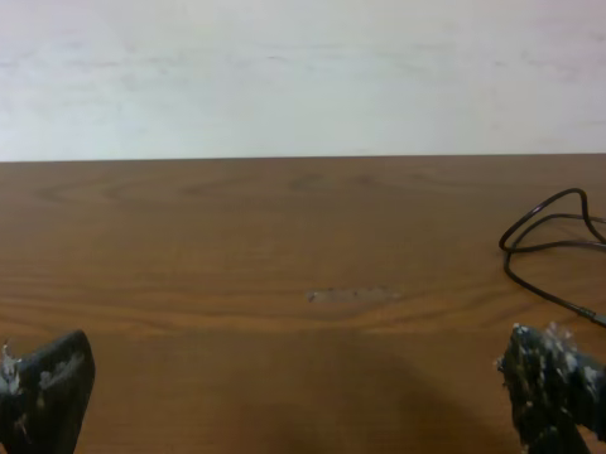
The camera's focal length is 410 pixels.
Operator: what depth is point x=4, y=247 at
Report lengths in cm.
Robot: 42.4cm
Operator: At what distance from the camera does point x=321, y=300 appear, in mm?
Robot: 355mm
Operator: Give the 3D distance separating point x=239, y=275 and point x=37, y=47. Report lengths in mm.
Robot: 440mm
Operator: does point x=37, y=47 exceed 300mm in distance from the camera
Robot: yes
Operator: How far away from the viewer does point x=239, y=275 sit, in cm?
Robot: 38.4cm
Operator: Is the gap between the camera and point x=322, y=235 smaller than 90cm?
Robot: yes
